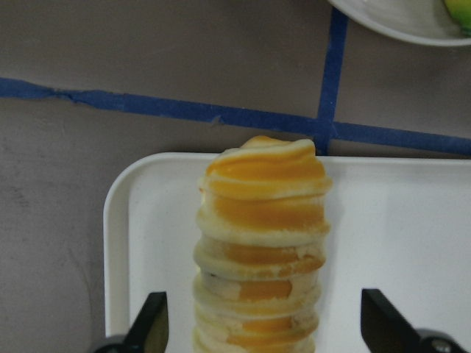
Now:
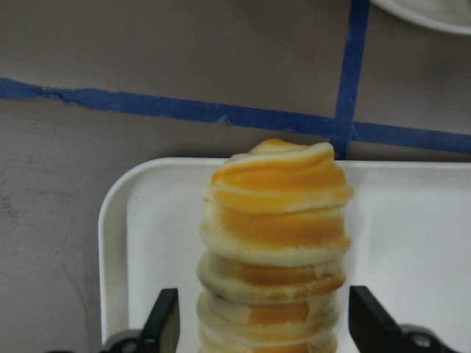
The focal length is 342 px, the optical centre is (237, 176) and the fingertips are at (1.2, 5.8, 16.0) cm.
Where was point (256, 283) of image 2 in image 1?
[245, 262]
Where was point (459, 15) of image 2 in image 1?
[426, 27]
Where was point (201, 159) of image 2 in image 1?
[197, 154]
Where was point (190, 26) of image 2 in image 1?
[188, 35]
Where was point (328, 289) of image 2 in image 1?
[309, 268]
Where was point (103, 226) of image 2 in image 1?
[107, 216]
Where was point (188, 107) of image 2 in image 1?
[186, 108]
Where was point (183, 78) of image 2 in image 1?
[181, 81]
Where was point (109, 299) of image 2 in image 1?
[112, 282]
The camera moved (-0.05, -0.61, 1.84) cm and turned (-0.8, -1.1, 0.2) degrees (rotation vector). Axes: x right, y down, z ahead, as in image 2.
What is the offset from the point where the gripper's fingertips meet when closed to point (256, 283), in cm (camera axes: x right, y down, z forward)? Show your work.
Match in image 1: (245, 262)
Lens distortion: small
Corrected for the turn = (245, 262) rotated by (0.8, 1.1, -0.2) degrees = (252, 257)
Shift in y = 257 − 283 = -26 px
Pixels from centre = 257 − 176 = 81 px
Depth = (focal length × move down − pixels from centre × move ahead) / shift = (342 × (-0.61) − 81 × 1.84) / (-26) = (-208.62 − 149.04) / (-26) = -357.66 / (-26) = 13.8 cm
Right of the camera = (x − centre x) × depth / focal length = (256 − 237) × 13.8 / 342 = 0.8 cm
Down from the camera = (y − centre y) × depth / focal length = (283 − 176) × 13.8 / 342 = 4.3 cm
Offset = (right, down, depth) − fingertips = (0.8, 4.3, 13.8) − (1.2, 5.8, 16.0) = (-0.4, -1.5, -2.2) cm
Between the fingers? maybe
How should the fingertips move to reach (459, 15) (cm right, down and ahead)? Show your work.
Match in image 1: (426, 27)
Lens distortion: small
Corrected for the turn = (426, 27) rotated by (0.8, 1.1, -0.2) degrees = (435, 19)
Shift in x = 435 − 459 = -24 px
Pixels from centre = 435 − 237 = 198 px
Depth = (focal length × move right − pixels from centre × move ahead) / shift = (342 × (-0.05) − 198 × 1.84) / (-24) = (-17.1 − 364.32) / (-24) = -381.42 / (-24) = 15.9 cm
Right of the camera = (x − centre x) × depth / focal length = (459 − 237) × 15.9 / 342 = 10.3 cm
Down from the camera = (y − centre y) × depth / focal length = (15 − 176) × 15.9 / 342 = -7.5 cm
Offset = (right, down, depth) − fingertips = (10.3, -7.5, 15.9) − (1.2, 5.8, 16.0) = (9.1, -13.3, -0.1) cm
Between the fingers? no
